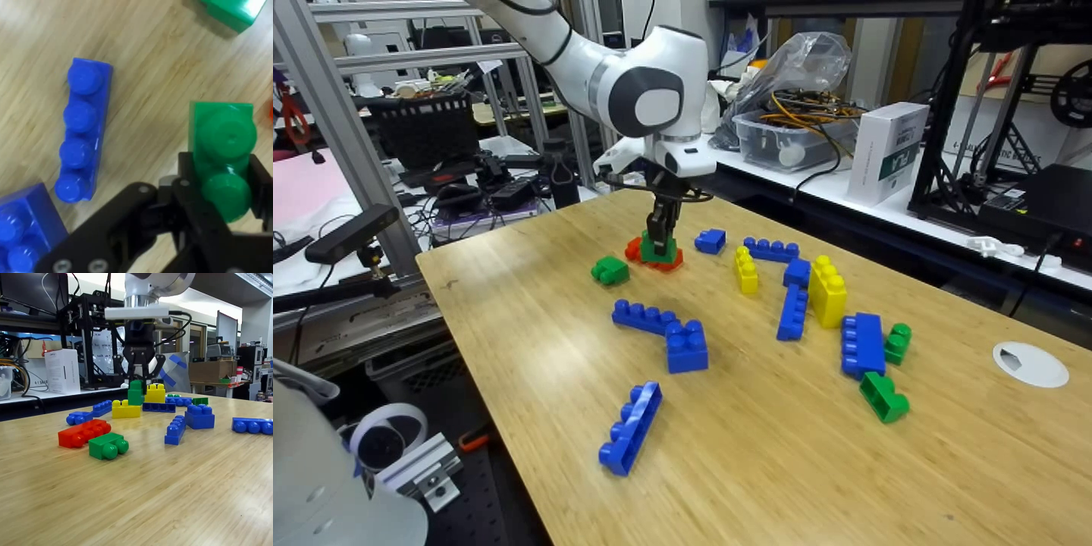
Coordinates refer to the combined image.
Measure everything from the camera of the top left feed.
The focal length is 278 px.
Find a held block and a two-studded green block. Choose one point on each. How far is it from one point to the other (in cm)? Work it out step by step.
Held block: pixel (225, 138), depth ≈ 13.8 cm
Two-studded green block: pixel (225, 155), depth ≈ 13.9 cm
Offset across the image ≈ 0.9 cm
Depth offset = 13.9 - 13.8 = 0.1 cm
Distance = √(offset across the image² + depth offset²) = √(0.9² + 0.1²) = 0.9 cm
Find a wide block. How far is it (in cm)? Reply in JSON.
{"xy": [13, 229], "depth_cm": 22.0}
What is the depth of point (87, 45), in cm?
24.9
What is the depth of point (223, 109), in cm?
14.7
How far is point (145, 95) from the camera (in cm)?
25.8
